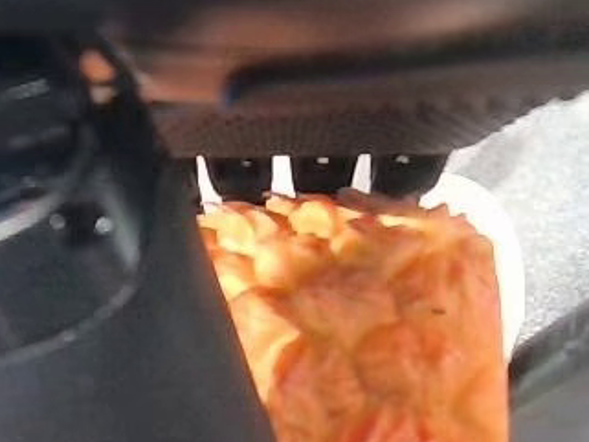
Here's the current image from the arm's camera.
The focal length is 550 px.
> Is point (490, 37) in excess of 20mm from the lens?
Yes
> Point (79, 189) is how far from point (136, 184)? Report lengths in mm.
6mm
> Along the viewing direction, how far away is point (221, 4)? Report lengths in mm.
48mm
> Report the depth value at point (221, 353). Report lengths in mm.
62mm
> Compare the depth of point (391, 230) and point (136, 184). Which is farther?
Point (391, 230)
> Compared with point (79, 189), is point (305, 441) farther from the camera?
Yes
